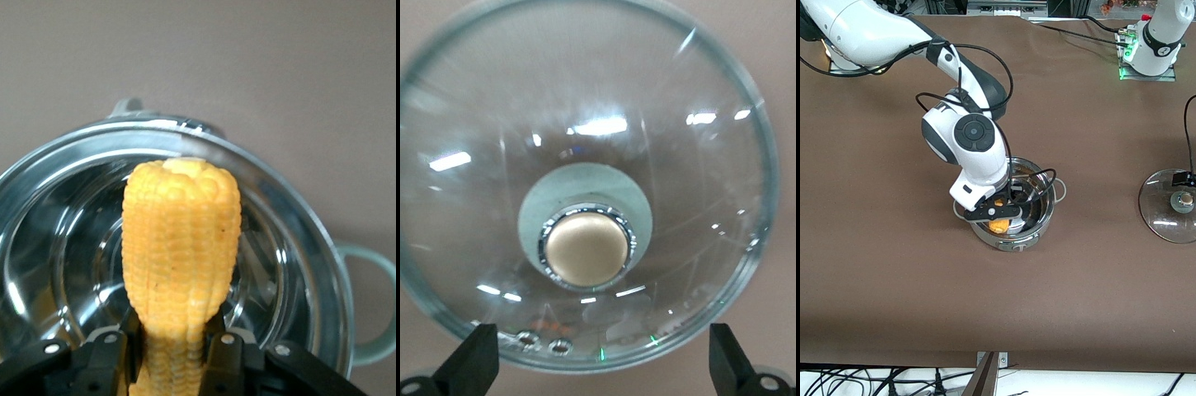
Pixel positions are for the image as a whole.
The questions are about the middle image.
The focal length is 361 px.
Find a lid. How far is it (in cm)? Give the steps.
Position in the image: (467, 155)
Edges: (433, 319), (713, 38)
Size in pixels = √((713 − 433)² + (319 − 38)²) = 397 px
Real size ≈ 24.3 cm
Distance = focal length × real size ÷ size in pixels = 361 × 24.3 ÷ 397 = 22.1 cm
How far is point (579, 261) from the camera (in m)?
0.17
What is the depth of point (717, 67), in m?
0.21
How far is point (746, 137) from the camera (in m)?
0.22
